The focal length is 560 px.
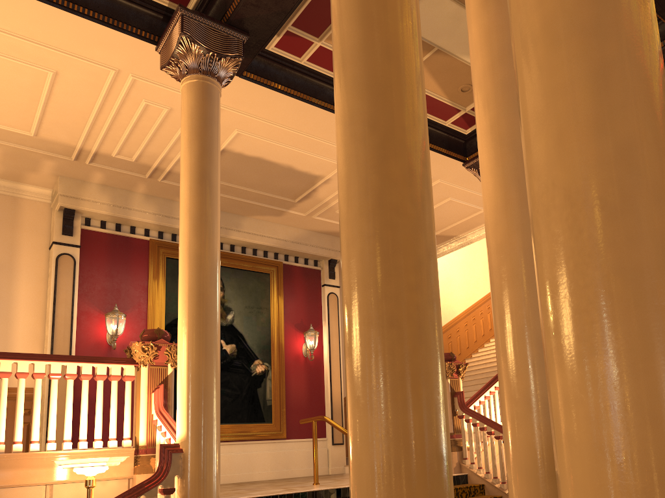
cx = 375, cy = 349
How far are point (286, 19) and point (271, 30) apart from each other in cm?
36

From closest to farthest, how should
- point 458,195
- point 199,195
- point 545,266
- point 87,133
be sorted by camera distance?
point 545,266, point 199,195, point 87,133, point 458,195

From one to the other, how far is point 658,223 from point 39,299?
942cm

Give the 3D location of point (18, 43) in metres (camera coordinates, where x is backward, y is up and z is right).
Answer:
(-5.86, 3.18, -3.76)

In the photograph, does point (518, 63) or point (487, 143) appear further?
point (487, 143)

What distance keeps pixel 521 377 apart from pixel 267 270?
909 centimetres

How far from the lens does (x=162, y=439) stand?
5.39m

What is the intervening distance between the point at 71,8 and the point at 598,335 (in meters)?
5.79

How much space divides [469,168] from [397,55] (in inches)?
248

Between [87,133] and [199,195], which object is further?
[87,133]

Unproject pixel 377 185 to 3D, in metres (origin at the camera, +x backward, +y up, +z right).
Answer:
(-1.93, 0.56, -0.01)

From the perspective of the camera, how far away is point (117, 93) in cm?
674

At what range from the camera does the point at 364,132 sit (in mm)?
1975

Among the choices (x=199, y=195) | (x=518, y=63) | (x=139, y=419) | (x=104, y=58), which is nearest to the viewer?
(x=518, y=63)

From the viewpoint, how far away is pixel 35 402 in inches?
200

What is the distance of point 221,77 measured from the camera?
533 cm

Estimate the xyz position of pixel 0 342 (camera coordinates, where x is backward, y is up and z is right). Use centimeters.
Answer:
(-823, 10, -549)

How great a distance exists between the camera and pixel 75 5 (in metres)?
4.98

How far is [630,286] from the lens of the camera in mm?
1187

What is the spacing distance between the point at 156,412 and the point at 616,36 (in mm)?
5158

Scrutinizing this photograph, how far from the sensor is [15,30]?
18.7 feet

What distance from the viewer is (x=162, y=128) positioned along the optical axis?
750cm

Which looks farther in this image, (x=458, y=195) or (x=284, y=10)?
(x=458, y=195)
